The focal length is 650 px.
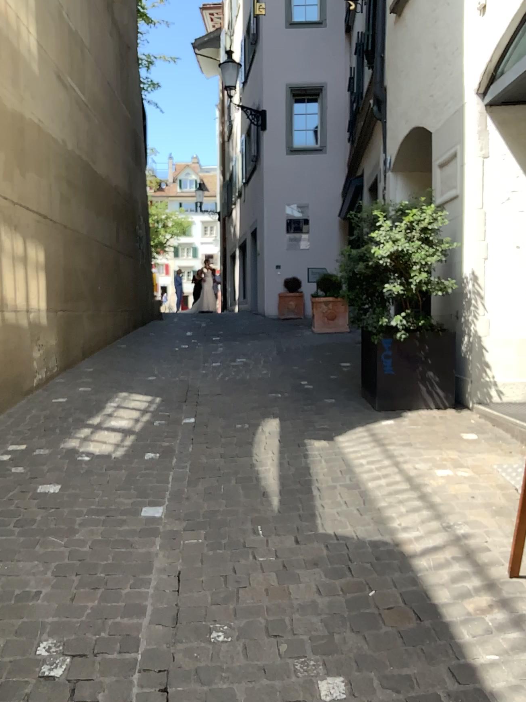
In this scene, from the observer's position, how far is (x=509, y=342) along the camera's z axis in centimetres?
489

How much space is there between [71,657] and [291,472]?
182cm

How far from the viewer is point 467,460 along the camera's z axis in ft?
12.2

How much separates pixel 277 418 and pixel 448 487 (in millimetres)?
1813

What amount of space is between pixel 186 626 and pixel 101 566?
56cm

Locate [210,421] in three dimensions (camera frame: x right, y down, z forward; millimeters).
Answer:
(-398, 534, 4923)

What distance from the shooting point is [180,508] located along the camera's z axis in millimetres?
3283

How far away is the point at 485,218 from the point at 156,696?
13.7ft

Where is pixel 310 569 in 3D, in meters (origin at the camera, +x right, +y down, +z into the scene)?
(0.19, 0.89, 2.64)

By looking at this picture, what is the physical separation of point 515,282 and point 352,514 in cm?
264

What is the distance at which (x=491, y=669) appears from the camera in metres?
2.00

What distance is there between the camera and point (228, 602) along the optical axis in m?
2.43

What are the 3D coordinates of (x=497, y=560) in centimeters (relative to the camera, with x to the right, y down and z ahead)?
(96, 85, 265)

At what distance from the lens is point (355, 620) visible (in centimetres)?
229

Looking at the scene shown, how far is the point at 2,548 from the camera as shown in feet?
9.21

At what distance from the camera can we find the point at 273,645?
2.19 m

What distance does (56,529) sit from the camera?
2.99 metres

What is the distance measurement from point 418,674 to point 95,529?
162cm
